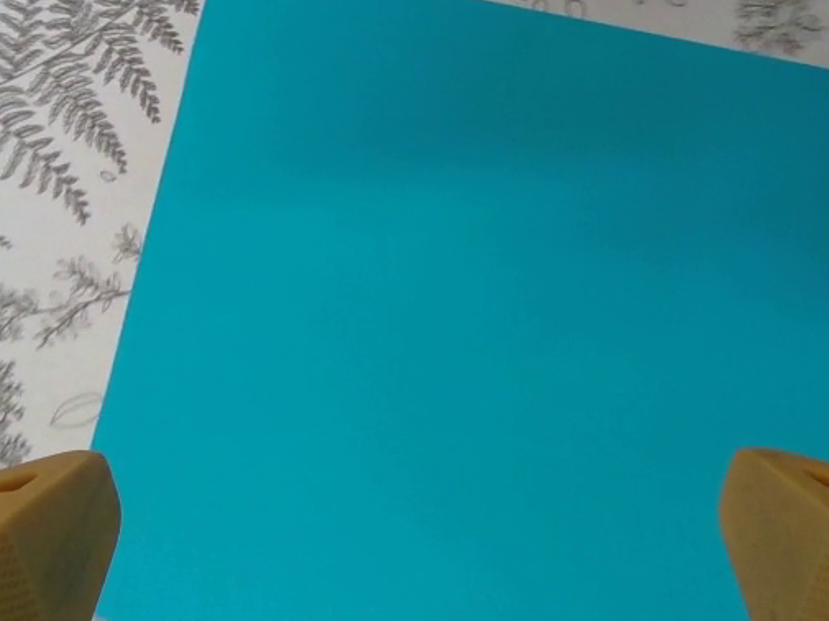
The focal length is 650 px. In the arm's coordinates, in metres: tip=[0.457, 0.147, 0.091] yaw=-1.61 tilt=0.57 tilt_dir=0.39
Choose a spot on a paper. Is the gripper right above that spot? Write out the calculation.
Paper: pixel (554, 263)
Spot straight below the gripper: (493, 397)
Error right in the image ≈ 0.016 m
Error up in the image ≈ 0.033 m
Image right, in the arm's axes = (cos(yaw), sin(yaw)) = (cos(-1.61), sin(-1.61)) = (-0.039, -0.999)
Image up, in the arm's axes = (-sin(yaw), cos(yaw)) = (0.999, -0.039)
Move = error right · image right + error up · image up = 0.016 · (-0.039, -0.999) + 0.033 · (0.999, -0.039) = (0.032, -0.017) m
New position = tip + move = (0.457, 0.147) + (0.032, -0.017) = (0.489, 0.130) m
Length of the move = √(0.032² + (-0.017)²) = 0.036 m
Lined up (within 0.02 m)? 0.036 ≥ 0.02, so no
